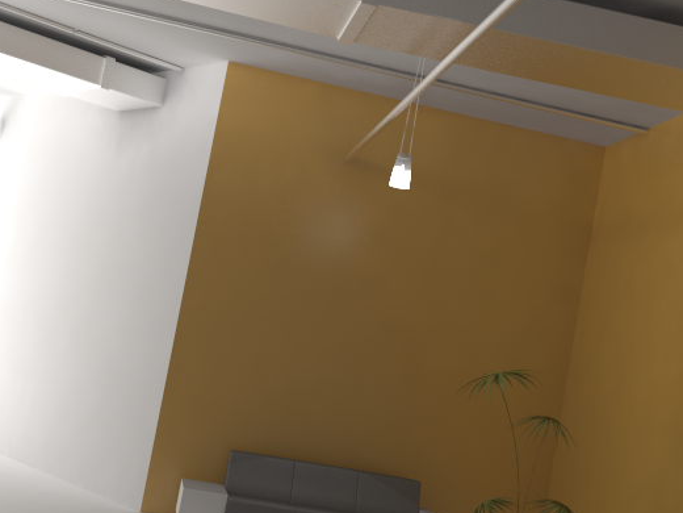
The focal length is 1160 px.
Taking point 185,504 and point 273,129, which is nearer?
point 185,504

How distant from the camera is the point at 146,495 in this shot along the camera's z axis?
1130cm

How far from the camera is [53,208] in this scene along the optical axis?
14.2m

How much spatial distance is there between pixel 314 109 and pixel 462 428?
3.56 metres

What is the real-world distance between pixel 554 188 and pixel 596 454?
289 cm

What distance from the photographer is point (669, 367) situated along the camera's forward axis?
9.65 metres

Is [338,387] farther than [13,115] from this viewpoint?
No

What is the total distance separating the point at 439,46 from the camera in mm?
8161

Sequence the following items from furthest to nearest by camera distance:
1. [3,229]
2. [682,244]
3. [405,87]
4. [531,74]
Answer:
1. [3,229]
2. [405,87]
3. [682,244]
4. [531,74]

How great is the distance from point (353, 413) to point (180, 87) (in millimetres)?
3864

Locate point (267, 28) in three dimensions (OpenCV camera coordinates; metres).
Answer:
(-0.65, -1.99, 10.27)

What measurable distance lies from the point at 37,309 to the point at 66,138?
209 centimetres

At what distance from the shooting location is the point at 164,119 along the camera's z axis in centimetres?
1247

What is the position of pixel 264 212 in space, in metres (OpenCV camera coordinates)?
(-0.76, -0.44, 11.66)

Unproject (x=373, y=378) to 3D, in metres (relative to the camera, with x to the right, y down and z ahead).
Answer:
(0.33, 1.22, 11.70)

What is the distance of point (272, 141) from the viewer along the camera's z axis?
11.7 meters

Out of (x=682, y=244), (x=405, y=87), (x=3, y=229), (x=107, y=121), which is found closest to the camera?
(x=682, y=244)

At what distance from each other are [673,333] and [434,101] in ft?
11.6

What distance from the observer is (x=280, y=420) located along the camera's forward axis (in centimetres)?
1154

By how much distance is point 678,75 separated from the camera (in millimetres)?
7884

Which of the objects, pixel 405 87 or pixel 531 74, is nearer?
pixel 531 74

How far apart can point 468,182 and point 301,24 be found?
13.7 ft

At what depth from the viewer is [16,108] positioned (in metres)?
15.7
